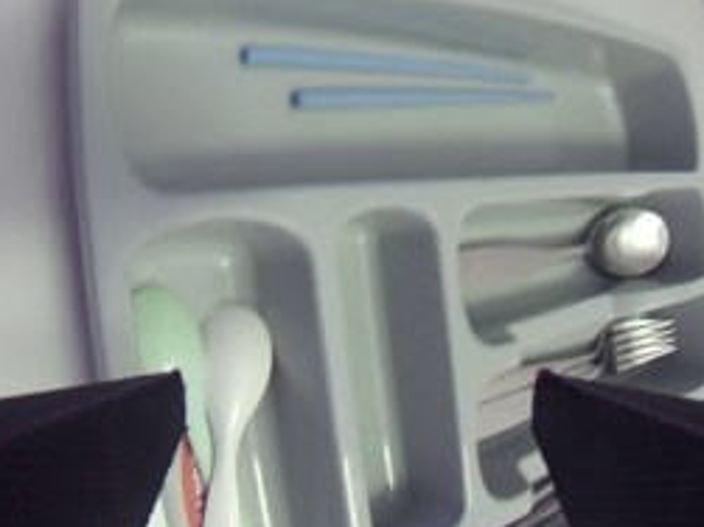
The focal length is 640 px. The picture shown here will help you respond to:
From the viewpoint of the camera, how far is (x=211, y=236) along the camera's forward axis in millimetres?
194

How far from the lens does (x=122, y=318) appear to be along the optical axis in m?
0.17

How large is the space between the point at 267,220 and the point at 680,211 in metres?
0.29

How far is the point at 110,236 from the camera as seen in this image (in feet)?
0.55

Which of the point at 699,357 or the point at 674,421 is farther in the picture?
the point at 699,357

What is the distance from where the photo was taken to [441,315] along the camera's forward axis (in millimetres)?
226

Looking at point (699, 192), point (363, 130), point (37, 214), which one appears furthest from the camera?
point (699, 192)

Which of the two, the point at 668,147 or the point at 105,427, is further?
the point at 668,147

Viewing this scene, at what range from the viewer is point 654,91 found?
364 millimetres

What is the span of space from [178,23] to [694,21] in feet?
1.73

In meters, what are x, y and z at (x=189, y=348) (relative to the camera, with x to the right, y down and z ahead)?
(-0.054, 0.029, 0.205)

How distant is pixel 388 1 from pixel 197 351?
146 millimetres

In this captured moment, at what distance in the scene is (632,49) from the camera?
12.88 inches

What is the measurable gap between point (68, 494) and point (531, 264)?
0.929ft

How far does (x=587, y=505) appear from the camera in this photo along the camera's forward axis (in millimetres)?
89

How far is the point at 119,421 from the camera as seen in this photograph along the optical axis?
8.4 centimetres

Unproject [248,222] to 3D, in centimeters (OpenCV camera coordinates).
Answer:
(-3.1, -1.2, 19.0)

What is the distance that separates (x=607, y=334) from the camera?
0.36 metres

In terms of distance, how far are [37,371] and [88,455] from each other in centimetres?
12.5

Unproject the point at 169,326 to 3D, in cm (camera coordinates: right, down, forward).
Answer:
(-5.9, 2.1, 20.1)

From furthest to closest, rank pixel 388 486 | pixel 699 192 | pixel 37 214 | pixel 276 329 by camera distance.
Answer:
pixel 699 192
pixel 388 486
pixel 276 329
pixel 37 214

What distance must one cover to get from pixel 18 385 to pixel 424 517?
153mm

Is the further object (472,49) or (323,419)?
(472,49)
